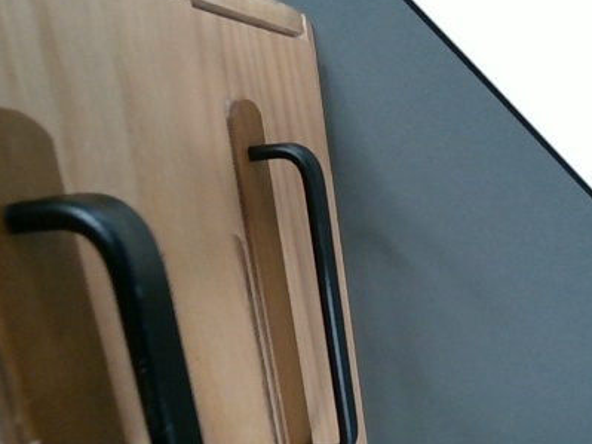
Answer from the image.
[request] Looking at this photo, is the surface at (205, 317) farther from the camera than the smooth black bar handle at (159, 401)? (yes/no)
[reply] Yes
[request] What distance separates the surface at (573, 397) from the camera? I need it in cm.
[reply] Roughly 37.1 centimetres
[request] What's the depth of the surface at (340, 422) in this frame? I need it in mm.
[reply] Roughly 287 millimetres
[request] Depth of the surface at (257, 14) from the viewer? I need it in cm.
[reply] Roughly 31.3 centimetres
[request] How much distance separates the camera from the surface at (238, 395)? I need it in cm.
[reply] Roughly 24.2 centimetres
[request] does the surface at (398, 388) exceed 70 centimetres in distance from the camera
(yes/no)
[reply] No
